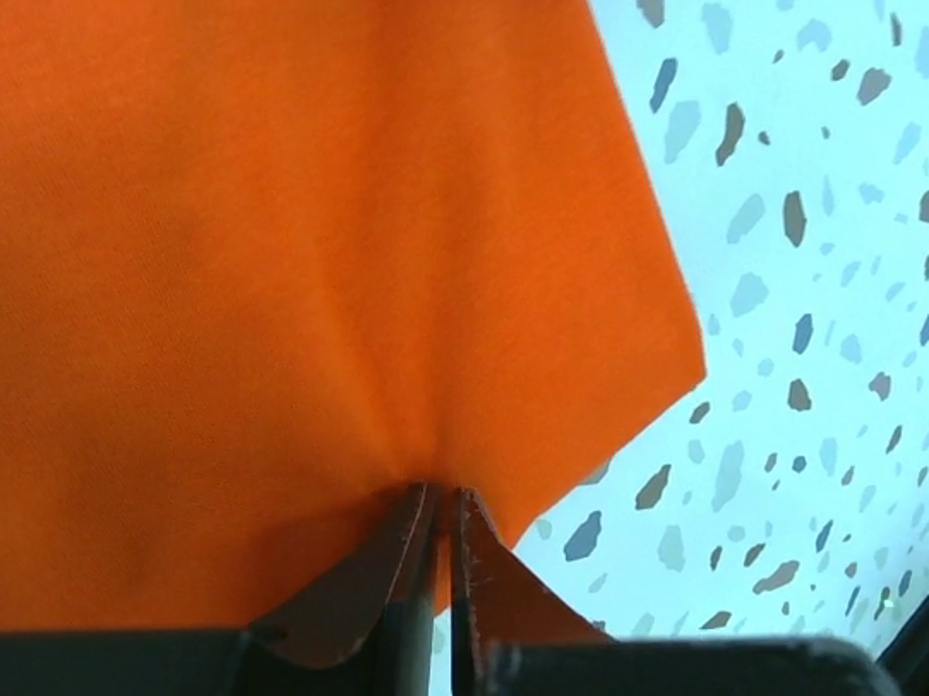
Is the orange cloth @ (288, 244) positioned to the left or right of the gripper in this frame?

left

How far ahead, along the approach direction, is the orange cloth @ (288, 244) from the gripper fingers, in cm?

1.8

